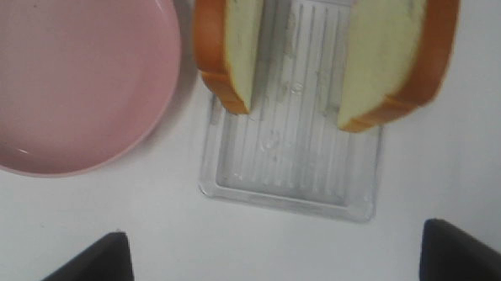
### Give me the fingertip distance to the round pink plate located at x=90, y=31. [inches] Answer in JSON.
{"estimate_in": 11.9}

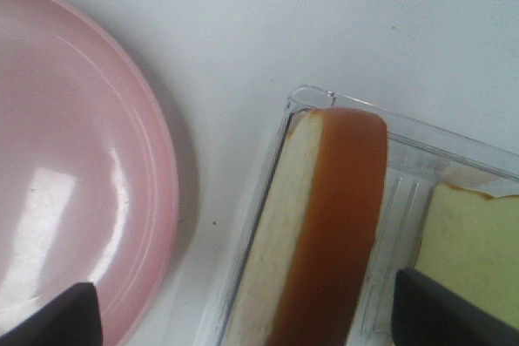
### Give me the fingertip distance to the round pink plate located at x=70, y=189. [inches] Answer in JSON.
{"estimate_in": 5.2}

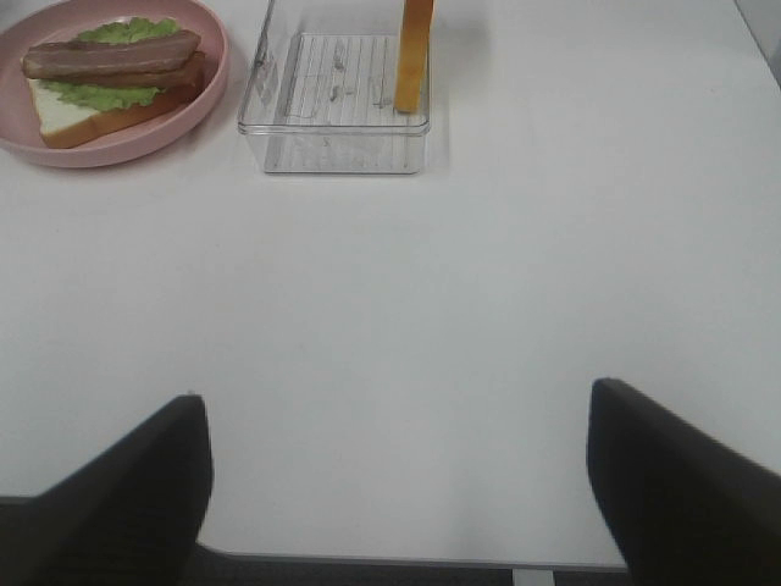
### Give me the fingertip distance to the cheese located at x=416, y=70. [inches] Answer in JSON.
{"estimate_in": 14.7}

